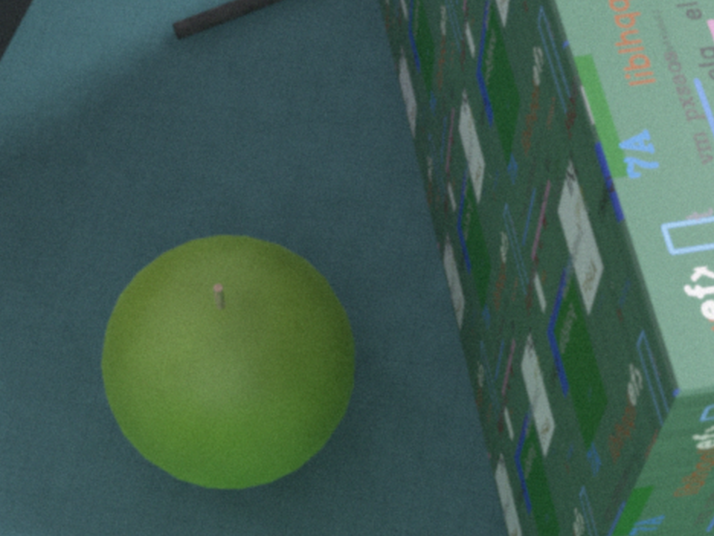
Prompt: distance from camera to point 336,274? Reply in plain English.
Response: The camera is 48.9 cm from point 336,274.

Prompt: Which is nearer to the camera, would you say: point 8,232 or point 525,184? Reply in plain English.
Response: Point 525,184 is closer to the camera.

Prompt: Please tell me the depth of point 247,434 as seen from the camera. Reply in plain English.
Response: Estimated at 40.3 cm.

